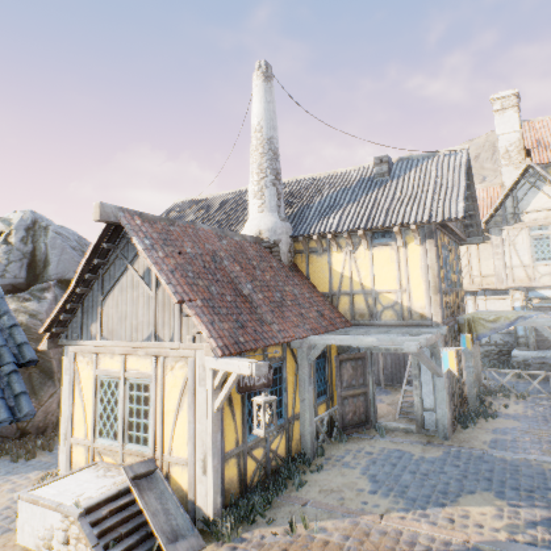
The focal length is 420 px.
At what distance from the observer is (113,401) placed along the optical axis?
9.07 metres

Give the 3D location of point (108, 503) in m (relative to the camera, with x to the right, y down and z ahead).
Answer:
(-2.74, 3.71, 7.50)

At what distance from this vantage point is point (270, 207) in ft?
44.7

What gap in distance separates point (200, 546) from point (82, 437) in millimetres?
3817

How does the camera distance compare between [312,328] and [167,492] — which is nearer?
[167,492]

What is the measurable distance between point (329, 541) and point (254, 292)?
196 inches

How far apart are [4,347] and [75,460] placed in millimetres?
6589

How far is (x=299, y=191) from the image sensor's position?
53.5 feet

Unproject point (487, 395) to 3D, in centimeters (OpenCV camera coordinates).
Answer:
(793, 438, 1590)

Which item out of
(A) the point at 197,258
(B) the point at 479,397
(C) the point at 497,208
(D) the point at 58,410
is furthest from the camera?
(C) the point at 497,208

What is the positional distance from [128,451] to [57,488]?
4.18 ft

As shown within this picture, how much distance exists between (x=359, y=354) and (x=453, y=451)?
3401 millimetres

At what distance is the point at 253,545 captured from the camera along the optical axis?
285 inches

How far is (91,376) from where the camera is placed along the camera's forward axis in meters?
9.45

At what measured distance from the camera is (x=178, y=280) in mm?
8266

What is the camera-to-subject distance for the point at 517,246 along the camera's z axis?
20048 mm

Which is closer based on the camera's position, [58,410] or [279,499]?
[279,499]

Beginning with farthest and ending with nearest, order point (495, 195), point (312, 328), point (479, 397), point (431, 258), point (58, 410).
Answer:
point (495, 195)
point (479, 397)
point (58, 410)
point (431, 258)
point (312, 328)

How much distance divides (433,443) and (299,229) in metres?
7.19

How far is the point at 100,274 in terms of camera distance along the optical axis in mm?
9432

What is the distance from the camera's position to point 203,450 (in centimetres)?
786

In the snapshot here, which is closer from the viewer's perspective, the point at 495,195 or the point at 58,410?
the point at 58,410

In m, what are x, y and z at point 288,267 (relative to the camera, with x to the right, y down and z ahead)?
(0.45, -0.31, 13.56)
